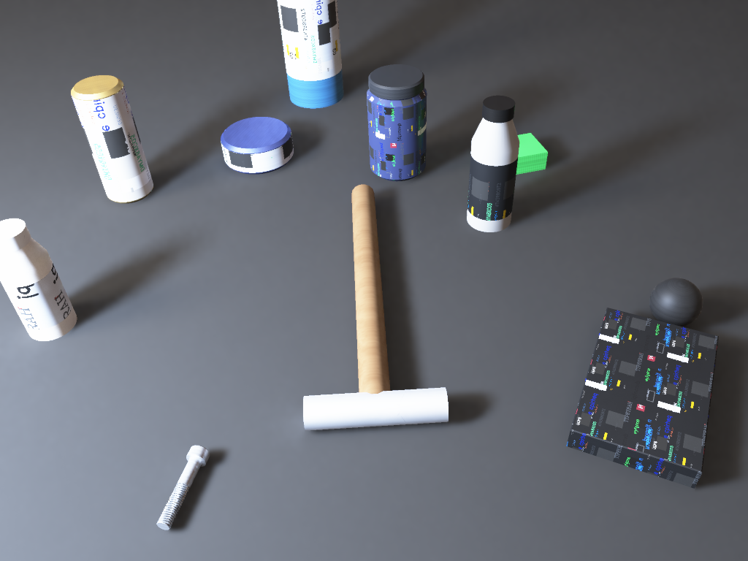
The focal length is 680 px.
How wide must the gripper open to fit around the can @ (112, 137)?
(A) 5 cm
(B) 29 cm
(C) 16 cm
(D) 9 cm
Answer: A
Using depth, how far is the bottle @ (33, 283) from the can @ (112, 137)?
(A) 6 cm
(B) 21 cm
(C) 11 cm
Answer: B
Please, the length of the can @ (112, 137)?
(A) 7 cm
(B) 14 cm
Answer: B
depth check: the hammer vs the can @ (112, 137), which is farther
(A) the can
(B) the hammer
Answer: A
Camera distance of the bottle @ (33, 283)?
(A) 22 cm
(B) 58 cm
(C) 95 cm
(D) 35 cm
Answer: B
